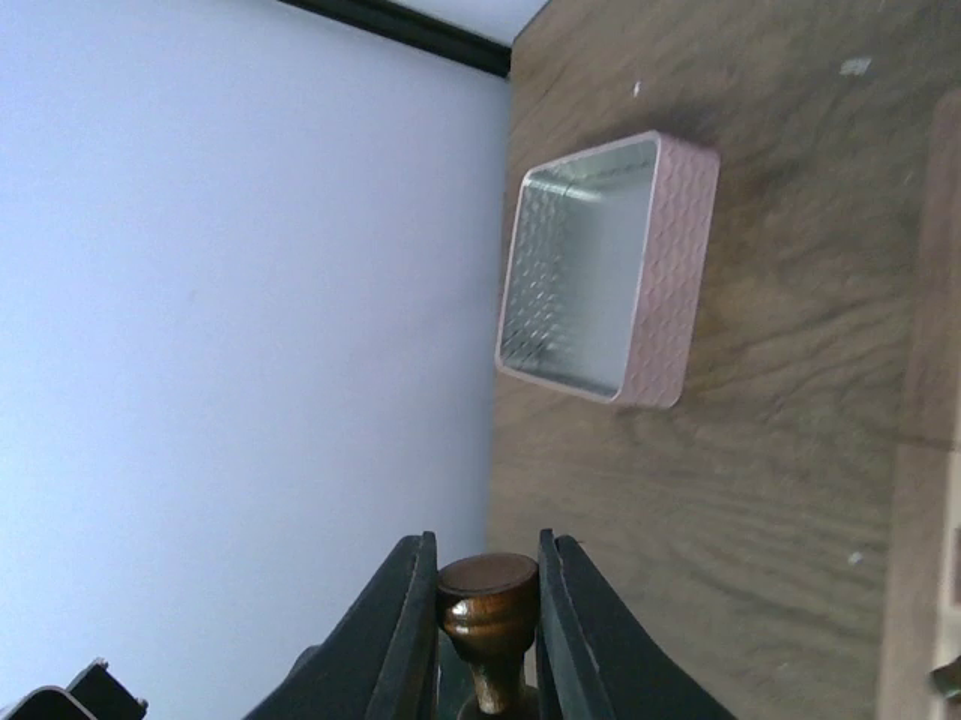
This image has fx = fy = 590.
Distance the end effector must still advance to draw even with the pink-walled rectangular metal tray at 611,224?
15.9 in
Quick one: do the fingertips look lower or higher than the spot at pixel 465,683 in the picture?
Higher
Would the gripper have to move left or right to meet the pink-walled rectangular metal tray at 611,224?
Right
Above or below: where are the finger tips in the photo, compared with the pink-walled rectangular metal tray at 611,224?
Below
